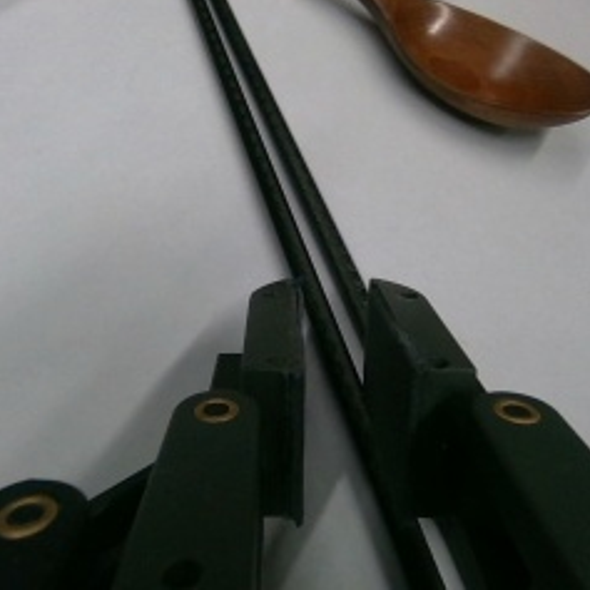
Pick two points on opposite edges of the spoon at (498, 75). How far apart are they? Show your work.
Real size ≈ 6.4 cm
Opposite edges: (379, 24), (587, 114)
Size in pixels = √((587 - 379)² + (114 - 24)²) = 227 px
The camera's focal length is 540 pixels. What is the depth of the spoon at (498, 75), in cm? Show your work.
Depth = focal length · real size / size in pixels = 540 · 6.4 / 227 = 15.2 cm
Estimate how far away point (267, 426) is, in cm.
7.5
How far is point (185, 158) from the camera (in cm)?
14.0
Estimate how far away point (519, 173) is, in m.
0.15
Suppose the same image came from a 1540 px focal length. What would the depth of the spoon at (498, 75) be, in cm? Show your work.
Depth = focal length · real size / size in pixels = 1540 · 6.4 / 227 = 43.4 cm
